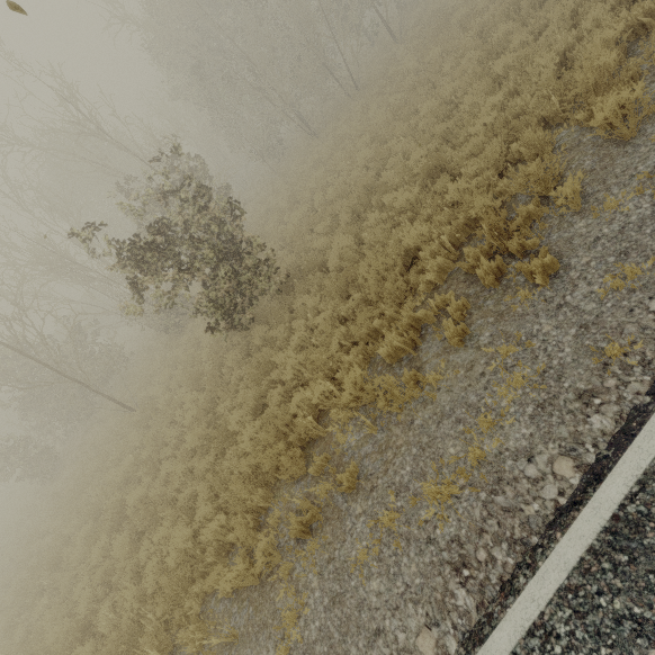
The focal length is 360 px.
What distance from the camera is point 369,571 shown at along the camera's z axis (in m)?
4.03

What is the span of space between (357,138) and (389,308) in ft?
34.2

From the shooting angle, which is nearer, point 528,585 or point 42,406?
point 528,585

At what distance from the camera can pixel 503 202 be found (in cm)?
613

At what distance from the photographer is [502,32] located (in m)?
9.48

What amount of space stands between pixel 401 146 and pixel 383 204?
95.1 inches

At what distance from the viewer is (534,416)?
3743 mm

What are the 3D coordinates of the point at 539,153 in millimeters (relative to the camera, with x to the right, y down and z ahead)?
(3466, -2854, 5964)

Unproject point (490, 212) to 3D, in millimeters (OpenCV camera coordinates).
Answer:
(2336, -1668, 5238)

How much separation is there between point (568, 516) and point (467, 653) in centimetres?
138

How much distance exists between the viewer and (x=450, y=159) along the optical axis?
820 cm

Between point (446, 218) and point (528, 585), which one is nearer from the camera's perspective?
point (528, 585)

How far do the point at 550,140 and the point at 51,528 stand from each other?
19.2 meters

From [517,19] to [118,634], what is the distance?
1581 cm

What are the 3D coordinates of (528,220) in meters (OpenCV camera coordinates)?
(2.91, -1.57, 5.30)

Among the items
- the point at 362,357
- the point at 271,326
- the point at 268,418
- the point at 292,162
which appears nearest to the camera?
the point at 362,357

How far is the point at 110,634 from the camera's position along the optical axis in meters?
6.23

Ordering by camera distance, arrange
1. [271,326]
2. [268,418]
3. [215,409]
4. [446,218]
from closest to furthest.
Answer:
1. [446,218]
2. [268,418]
3. [215,409]
4. [271,326]

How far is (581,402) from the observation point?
3505 millimetres

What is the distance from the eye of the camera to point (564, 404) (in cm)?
360

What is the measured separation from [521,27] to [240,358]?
35.5 feet

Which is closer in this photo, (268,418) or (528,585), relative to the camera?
(528,585)

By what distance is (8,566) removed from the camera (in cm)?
1591
